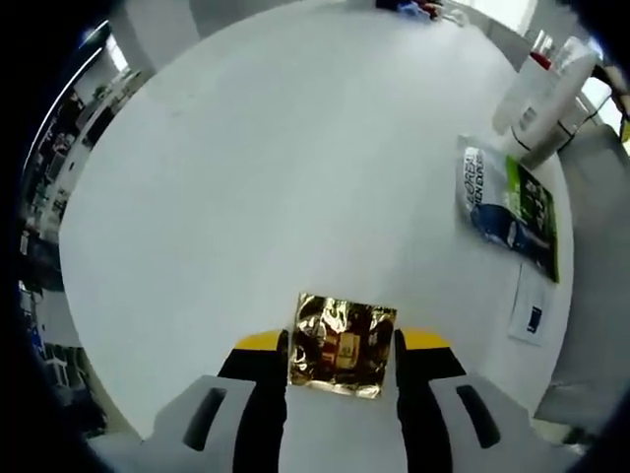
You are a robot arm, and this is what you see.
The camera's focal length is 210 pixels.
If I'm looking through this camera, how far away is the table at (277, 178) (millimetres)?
154 millimetres
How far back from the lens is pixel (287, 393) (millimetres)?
111 millimetres
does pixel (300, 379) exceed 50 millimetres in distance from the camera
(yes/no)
yes
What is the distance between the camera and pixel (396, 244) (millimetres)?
138 millimetres
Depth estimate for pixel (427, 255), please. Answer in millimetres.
135 millimetres
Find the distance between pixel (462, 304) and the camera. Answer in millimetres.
125 millimetres
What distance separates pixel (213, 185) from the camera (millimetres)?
155 millimetres
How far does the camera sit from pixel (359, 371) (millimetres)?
115 millimetres
